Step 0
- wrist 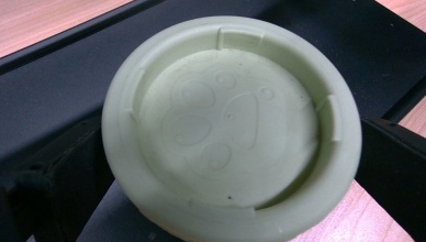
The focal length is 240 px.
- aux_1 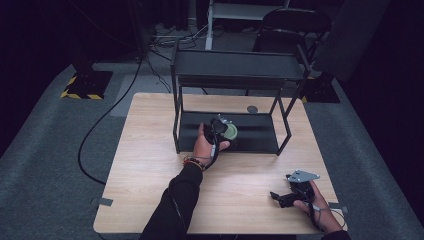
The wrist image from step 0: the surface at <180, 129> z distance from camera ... 74 mm
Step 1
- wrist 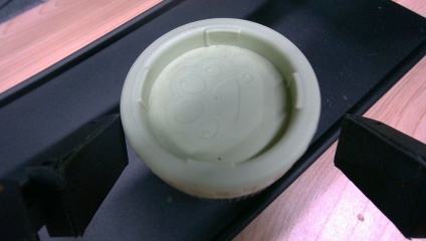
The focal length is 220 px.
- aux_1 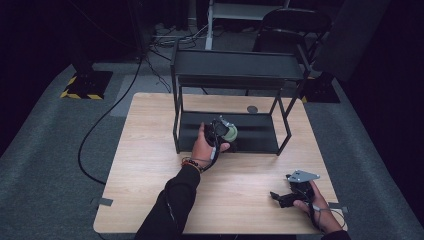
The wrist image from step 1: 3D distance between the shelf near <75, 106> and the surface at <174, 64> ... 119 mm
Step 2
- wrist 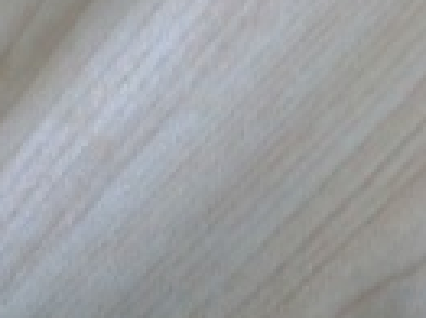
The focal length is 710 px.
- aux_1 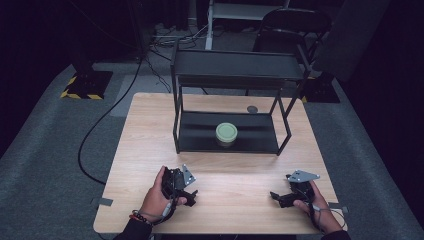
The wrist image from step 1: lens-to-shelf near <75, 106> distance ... 179 mm
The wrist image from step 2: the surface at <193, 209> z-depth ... 123 mm
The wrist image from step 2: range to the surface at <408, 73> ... 133 mm
